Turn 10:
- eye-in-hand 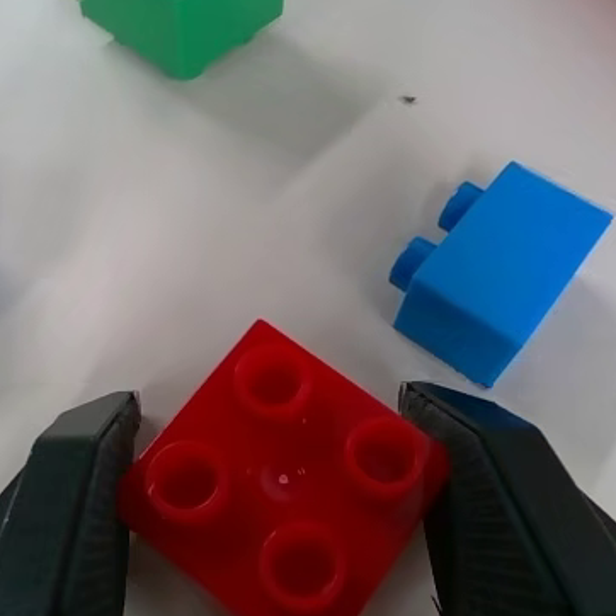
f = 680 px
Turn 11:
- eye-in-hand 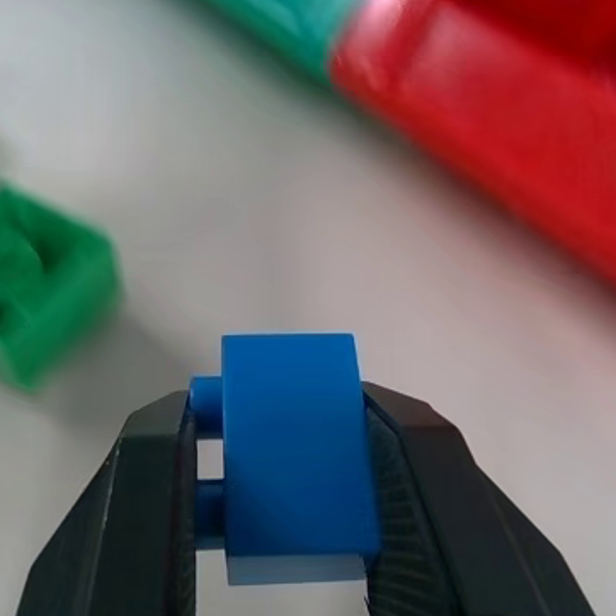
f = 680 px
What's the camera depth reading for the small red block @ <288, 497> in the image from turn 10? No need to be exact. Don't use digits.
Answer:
eight centimetres
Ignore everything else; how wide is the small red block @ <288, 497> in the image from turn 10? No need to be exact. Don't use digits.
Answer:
three centimetres
